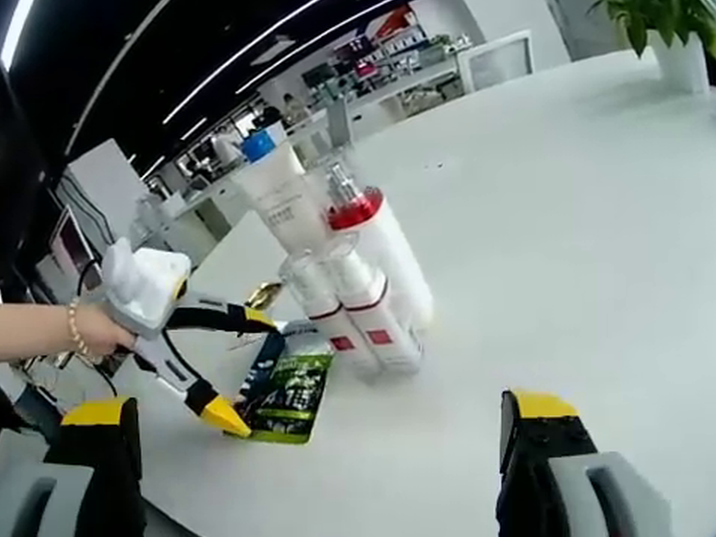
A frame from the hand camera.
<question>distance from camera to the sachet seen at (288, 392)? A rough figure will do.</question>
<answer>28cm.</answer>
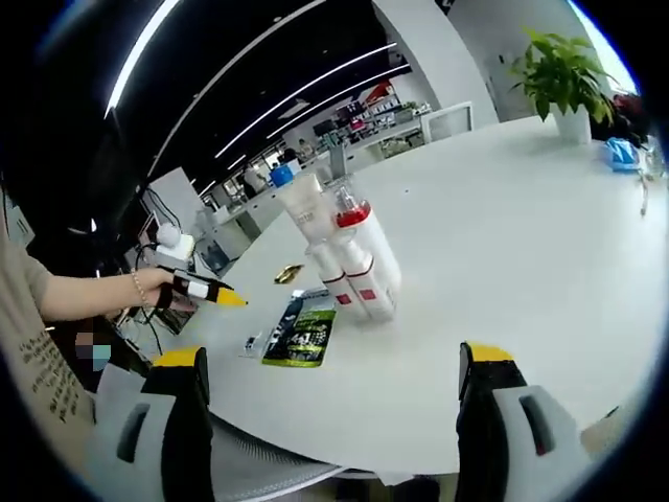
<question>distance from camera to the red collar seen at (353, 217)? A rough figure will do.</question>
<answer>24cm.</answer>
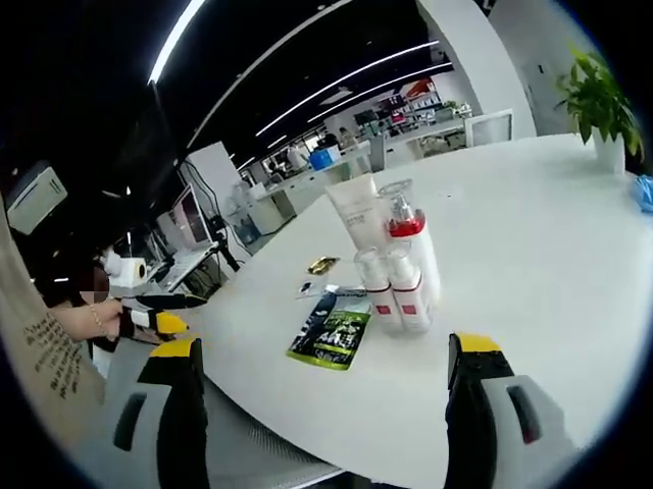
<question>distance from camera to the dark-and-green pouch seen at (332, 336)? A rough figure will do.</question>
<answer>29cm.</answer>
